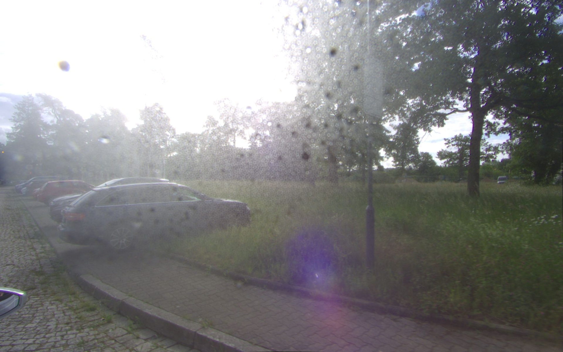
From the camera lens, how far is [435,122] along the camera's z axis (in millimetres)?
20646

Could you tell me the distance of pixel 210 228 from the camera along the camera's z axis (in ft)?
24.1

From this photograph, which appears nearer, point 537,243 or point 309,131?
point 537,243

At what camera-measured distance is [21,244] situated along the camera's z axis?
7.09m

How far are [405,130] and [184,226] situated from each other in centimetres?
1617

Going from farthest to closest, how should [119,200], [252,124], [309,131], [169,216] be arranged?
[252,124] > [309,131] > [169,216] > [119,200]

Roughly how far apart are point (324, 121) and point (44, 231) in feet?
85.0

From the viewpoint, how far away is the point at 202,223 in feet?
23.9

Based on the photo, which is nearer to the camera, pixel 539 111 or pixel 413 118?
pixel 413 118

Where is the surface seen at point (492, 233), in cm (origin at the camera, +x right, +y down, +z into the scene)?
(313, 74, 429)

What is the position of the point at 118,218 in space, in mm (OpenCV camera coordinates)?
(-3444, 754, 6088)

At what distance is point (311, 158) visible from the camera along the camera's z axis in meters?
31.9

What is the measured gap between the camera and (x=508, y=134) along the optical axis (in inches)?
1584

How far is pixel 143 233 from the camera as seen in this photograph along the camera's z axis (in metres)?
6.41

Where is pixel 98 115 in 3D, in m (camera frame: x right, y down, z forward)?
(-41.64, -14.43, 65.51)

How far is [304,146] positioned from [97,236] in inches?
917

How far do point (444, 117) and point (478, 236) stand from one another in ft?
56.6

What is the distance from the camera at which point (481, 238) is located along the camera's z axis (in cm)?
448

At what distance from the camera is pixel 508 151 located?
4145 cm

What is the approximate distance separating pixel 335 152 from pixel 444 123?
11.6m

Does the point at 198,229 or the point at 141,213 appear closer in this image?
the point at 141,213

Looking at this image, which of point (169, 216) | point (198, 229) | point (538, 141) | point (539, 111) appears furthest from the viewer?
point (538, 141)

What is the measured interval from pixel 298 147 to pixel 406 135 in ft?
33.0
